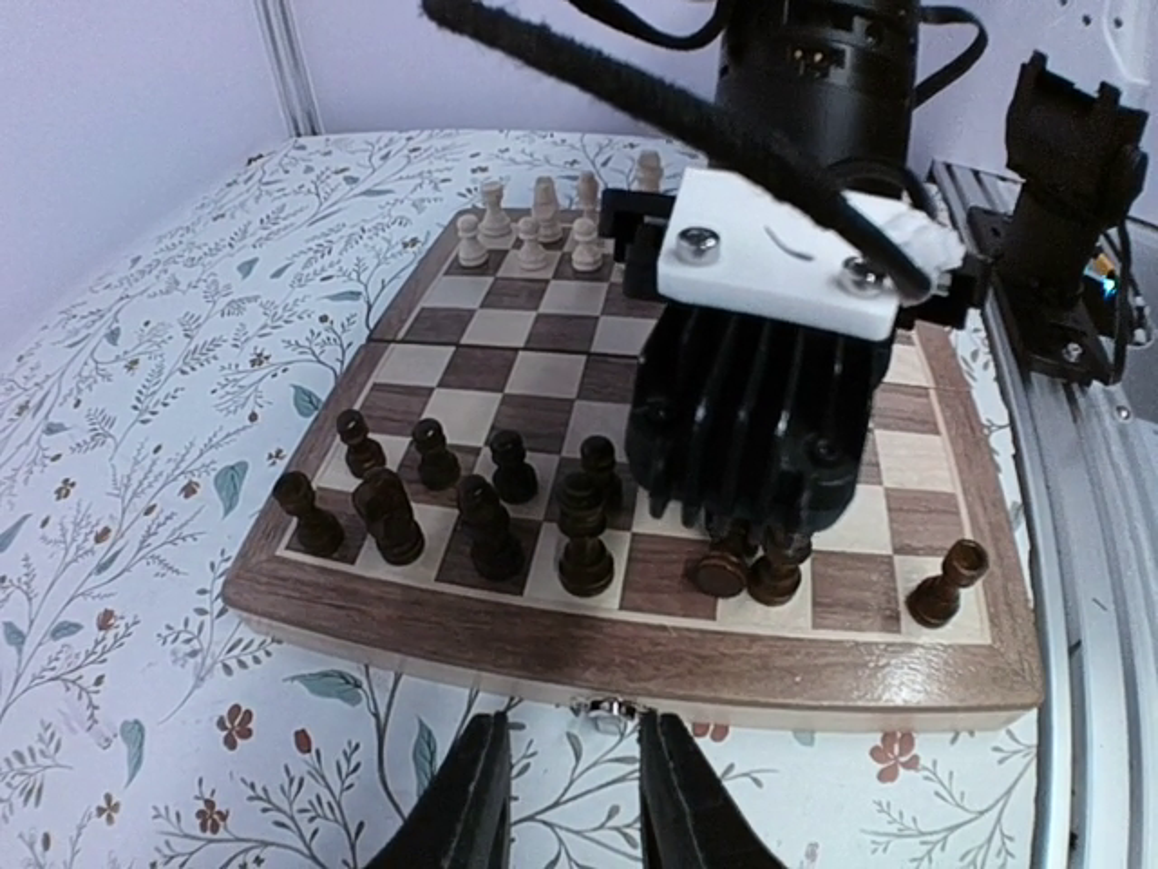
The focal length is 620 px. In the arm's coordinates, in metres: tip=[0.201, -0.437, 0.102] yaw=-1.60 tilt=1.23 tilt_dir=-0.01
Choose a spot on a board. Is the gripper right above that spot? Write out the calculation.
Board: at (489, 348)
Where the gripper would land: (593, 819)
Error right in the picture ≈ -0.043 m
Error up in the picture ≈ 0.190 m
Picture right, in the arm's axes = (cos(yaw), sin(yaw)) = (cos(-1.60), sin(-1.60)) = (-0.029, -1.000)
Picture up, in the arm's axes = (-sin(yaw), cos(yaw)) = (1.000, -0.029)
Move = error right * picture right + error up * picture up = -0.043 * (-0.029, -1.000) + 0.190 * (1.000, -0.029) = (0.191, 0.037) m
New position = tip + move = (0.201, -0.437) + (0.191, 0.037) = (0.392, -0.400) m
Distance to move = sqrt(0.191^2 + 0.037^2) = 0.195 m
Lined up (within 0.02 m)? 0.195 >= 0.02, so no
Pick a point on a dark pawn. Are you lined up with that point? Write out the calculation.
Dark pawn: at (319, 529)
Where the gripper would land: (593, 819)
Error right in the picture ≈ -0.093 m
Error up in the picture ≈ 0.086 m
Picture right, in the arm's axes = (cos(yaw), sin(yaw)) = (cos(-1.60), sin(-1.60)) = (-0.029, -1.000)
Picture up, in the arm's axes = (-sin(yaw), cos(yaw)) = (1.000, -0.029)
Move = error right * picture right + error up * picture up = -0.093 * (-0.029, -1.000) + 0.086 * (1.000, -0.029) = (0.089, 0.091) m
New position = tip + move = (0.201, -0.437) + (0.089, 0.091) = (0.290, -0.346) m
Distance to move = sqrt(0.089^2 + 0.091^2) = 0.127 m
Lined up (within 0.02 m)? 0.127 >= 0.02, so no
